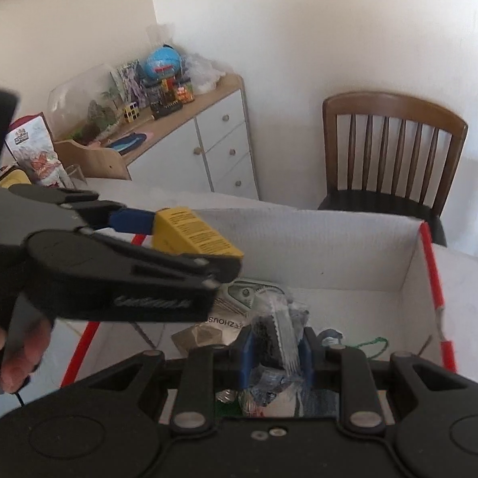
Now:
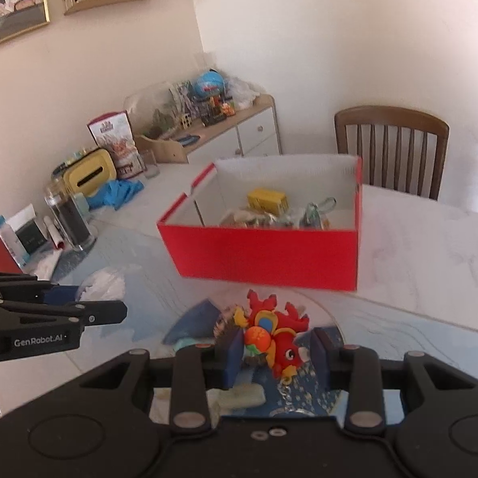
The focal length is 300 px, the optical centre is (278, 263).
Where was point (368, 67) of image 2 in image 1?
[367, 43]
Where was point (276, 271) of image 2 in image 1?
hidden
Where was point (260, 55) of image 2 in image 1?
[227, 25]
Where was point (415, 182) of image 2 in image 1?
[418, 186]
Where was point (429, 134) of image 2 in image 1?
[441, 131]
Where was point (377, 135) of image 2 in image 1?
[375, 127]
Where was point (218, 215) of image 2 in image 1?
hidden
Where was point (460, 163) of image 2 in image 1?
[470, 165]
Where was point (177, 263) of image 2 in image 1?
hidden
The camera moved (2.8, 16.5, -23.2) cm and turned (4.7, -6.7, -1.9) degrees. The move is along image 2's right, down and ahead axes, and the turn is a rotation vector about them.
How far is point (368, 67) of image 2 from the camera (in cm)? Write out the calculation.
Same point in image 1: (367, 43)
Lens distortion: too large to triangulate
Depth by eye ≈ 94.9 cm
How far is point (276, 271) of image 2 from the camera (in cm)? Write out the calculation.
Same point in image 1: hidden, so can't triangulate
Depth by eye ≈ 40.6 cm
